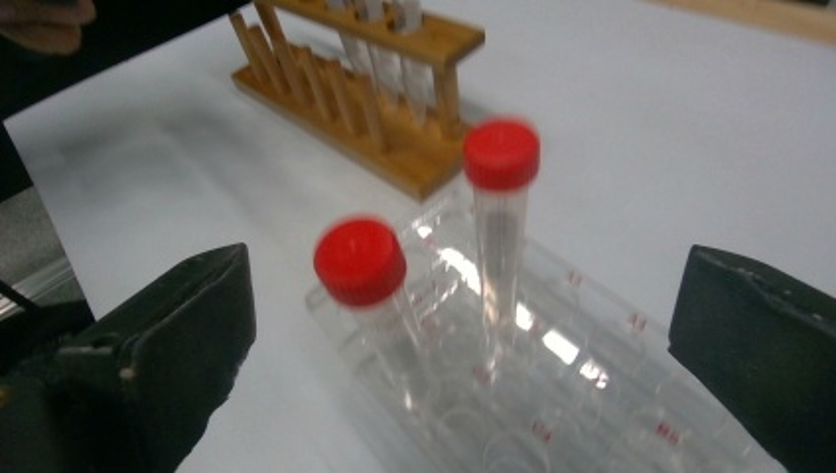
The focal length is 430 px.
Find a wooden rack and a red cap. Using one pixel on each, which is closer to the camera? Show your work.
Wooden rack: at (296, 81), depth: about 31.6 cm
Red cap: at (503, 142), depth: about 11.6 cm
Depths: 11.6 < 31.6
Closer to the camera: red cap
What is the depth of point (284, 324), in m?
0.24
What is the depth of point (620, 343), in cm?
14.4
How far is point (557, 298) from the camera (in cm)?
15.8
